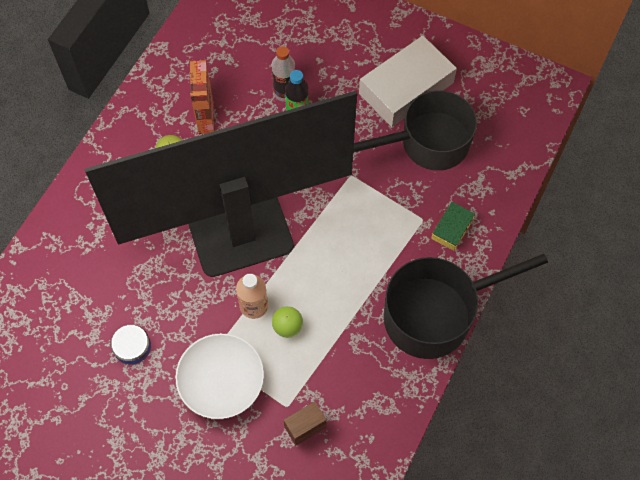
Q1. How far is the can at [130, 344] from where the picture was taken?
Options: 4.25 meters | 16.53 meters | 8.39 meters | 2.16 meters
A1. 2.16 meters

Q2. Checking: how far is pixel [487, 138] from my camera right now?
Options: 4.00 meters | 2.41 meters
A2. 2.41 meters

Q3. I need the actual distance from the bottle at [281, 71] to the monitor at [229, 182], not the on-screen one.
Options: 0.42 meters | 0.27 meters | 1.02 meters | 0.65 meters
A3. 0.42 meters

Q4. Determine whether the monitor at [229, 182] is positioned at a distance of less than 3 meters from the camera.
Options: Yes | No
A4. Yes

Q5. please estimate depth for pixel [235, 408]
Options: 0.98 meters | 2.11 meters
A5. 2.11 meters

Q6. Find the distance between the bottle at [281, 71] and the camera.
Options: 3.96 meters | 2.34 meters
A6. 2.34 meters

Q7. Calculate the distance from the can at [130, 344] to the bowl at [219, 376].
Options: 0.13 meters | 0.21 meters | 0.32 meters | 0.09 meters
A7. 0.21 meters

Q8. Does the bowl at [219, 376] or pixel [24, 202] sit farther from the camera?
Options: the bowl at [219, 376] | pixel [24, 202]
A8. pixel [24, 202]

